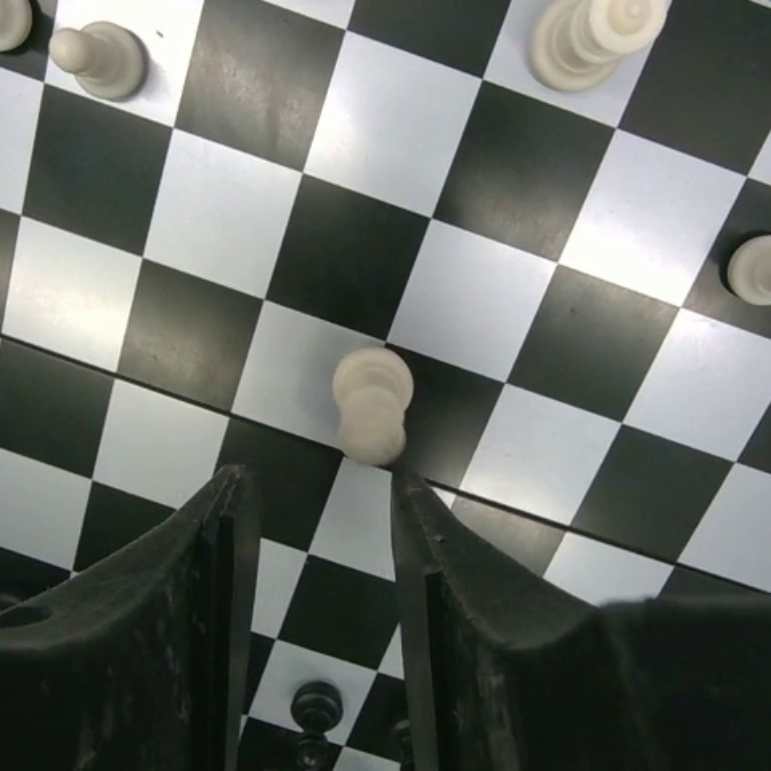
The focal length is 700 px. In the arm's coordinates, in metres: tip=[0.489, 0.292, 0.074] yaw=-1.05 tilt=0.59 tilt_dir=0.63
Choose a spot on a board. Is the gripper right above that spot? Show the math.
Board: at (129, 264)
Spot straight below the gripper: (337, 425)
Gap right in the picture: about -0.051 m
Gap up in the picture: about 0.042 m
Picture right, in the arm's axes = (cos(yaw), sin(yaw)) = (cos(-1.05), sin(-1.05)) = (0.498, -0.867)
Picture up, in the arm's axes = (-sin(yaw), cos(yaw)) = (0.867, 0.498)
Move = gap right * picture right + gap up * picture up = -0.051 * (0.498, -0.867) + 0.042 * (0.867, 0.498) = (0.011, 0.065) m
New position = tip + move = (0.489, 0.292) + (0.011, 0.065) = (0.500, 0.357) m
Distance to move = sqrt(0.011^2 + 0.065^2) = 0.066 m
Lined up (within 0.02 m)? 0.066 >= 0.02, so no
